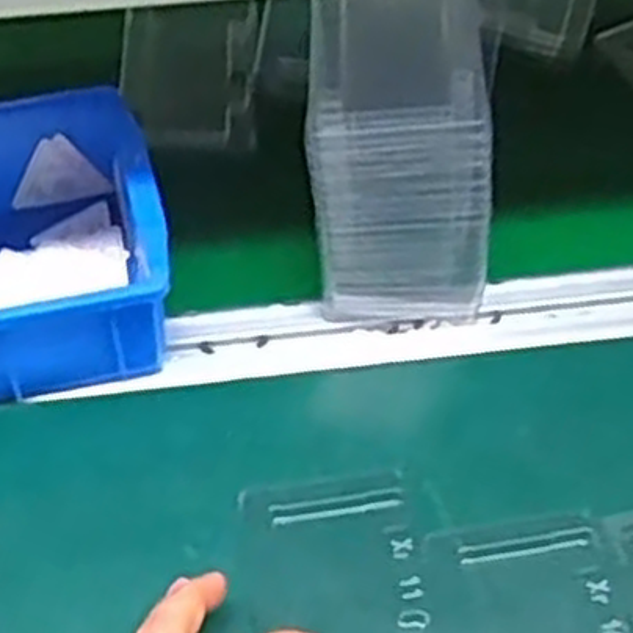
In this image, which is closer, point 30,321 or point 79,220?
point 30,321

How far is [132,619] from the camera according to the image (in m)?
0.458

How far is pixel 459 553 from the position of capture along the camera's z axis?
472 millimetres

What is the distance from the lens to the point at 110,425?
0.506 meters

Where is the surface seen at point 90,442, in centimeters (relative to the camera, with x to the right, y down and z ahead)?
(-10.0, 5.6, 50.0)

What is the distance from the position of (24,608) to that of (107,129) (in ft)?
0.758

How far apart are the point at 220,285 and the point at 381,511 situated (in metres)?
0.170

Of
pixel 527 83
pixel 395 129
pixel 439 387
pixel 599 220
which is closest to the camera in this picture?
pixel 395 129

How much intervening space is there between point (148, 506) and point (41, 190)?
193 mm

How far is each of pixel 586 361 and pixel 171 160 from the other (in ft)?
0.757

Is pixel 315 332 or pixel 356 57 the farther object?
pixel 315 332

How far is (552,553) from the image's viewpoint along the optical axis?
47.1cm

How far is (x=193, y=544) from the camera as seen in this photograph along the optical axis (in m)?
0.479

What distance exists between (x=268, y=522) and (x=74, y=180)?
0.217m

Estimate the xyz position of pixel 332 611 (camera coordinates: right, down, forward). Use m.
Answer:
(0.007, 0.121, 0.455)

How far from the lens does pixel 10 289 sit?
556mm

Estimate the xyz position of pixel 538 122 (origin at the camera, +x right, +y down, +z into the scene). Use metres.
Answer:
(0.130, -0.112, 0.689)

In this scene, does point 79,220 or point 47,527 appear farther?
point 79,220

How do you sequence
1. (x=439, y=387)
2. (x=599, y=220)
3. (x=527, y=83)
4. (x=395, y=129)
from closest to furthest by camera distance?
(x=395, y=129) → (x=439, y=387) → (x=599, y=220) → (x=527, y=83)

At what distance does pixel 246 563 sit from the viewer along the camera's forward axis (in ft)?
1.538

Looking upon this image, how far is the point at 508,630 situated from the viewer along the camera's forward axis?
45.1cm

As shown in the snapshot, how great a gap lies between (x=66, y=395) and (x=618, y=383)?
256 mm

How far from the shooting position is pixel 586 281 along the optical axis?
0.575 metres
